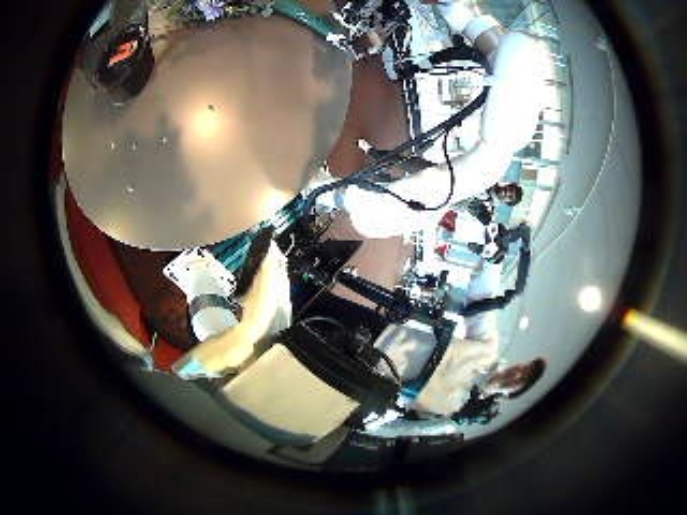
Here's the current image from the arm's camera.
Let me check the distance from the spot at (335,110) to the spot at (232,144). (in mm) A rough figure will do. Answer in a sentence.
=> I'd say 314 millimeters.
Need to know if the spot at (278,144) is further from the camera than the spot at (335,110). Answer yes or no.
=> No.
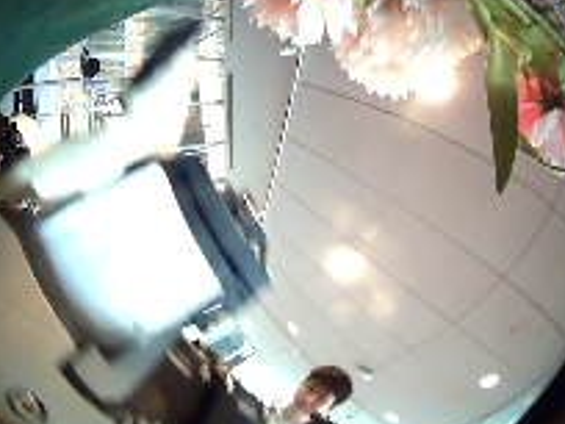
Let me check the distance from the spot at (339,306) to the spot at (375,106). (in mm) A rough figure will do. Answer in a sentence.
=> I'd say 1935 millimeters.
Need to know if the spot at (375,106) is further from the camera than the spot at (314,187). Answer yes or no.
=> No.
